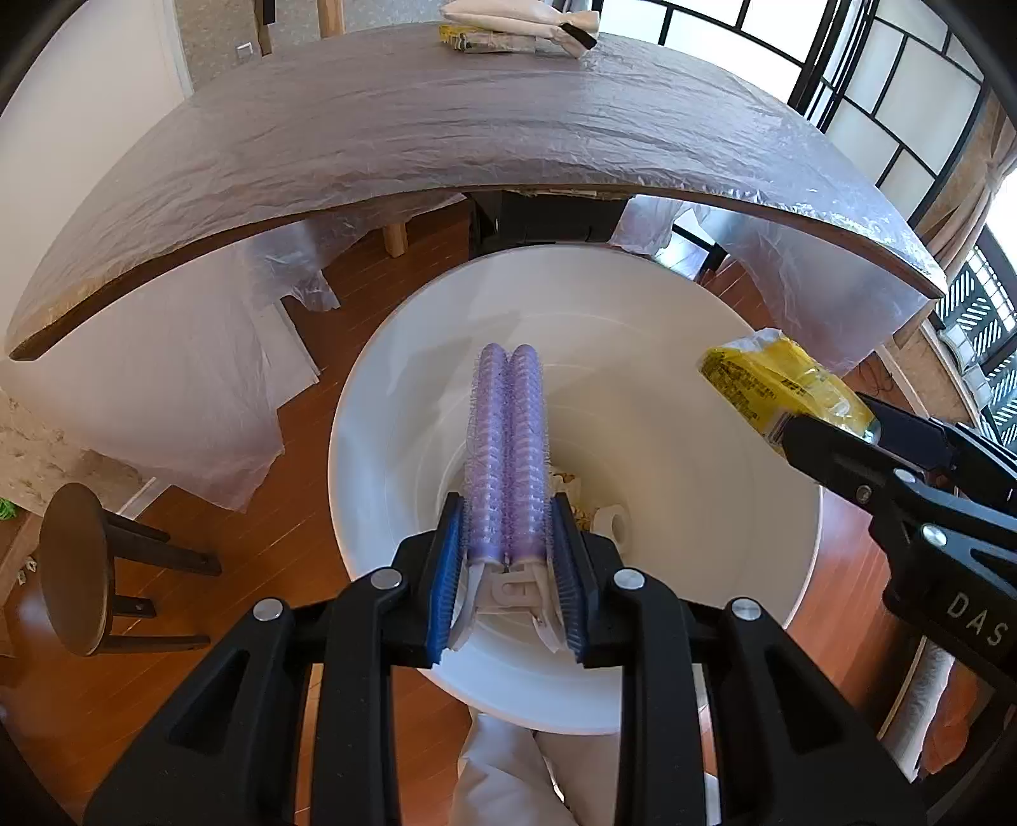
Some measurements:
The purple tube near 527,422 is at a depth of 0.123 metres.
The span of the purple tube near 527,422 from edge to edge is 0.012 metres.
